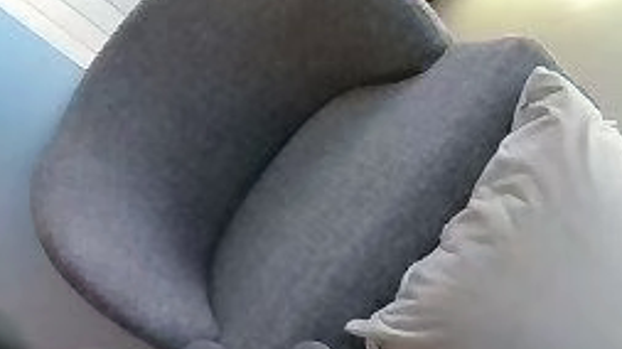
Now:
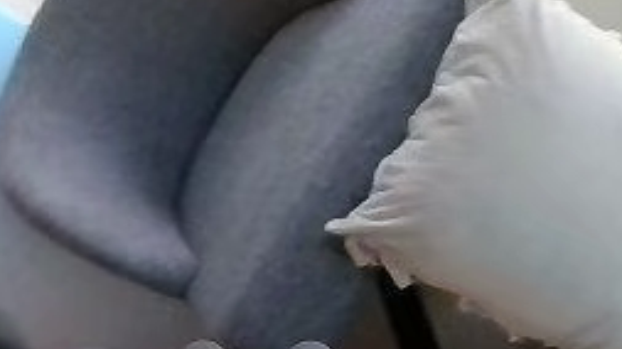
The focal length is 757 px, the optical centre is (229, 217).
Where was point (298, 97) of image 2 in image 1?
[336, 181]
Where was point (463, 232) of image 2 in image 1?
out of view
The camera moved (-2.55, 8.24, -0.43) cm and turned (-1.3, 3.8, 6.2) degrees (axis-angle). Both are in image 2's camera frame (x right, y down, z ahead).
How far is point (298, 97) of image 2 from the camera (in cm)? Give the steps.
Same point in image 1: (336, 181)
Lens distortion: small
Corrected for the turn = (336, 181) rotated by (1.3, -3.8, -6.2) degrees = (280, 156)
Disparity in y = 156 - 97 = 59 px
Pixels from centre = 156 - 217 = -61 px
Depth = (focal length · move down - pixels from centre · move ahead) / disparity = (757 · 8.24 - (-61) · (-0.43)) / 59 = (6237.68 - 26.23) / 59 = 6211.45 / 59 = 105.3 cm
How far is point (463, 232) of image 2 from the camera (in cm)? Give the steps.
Same point in image 1: out of view, so can't triangulate
Estimated depth ≈ 82.5 cm
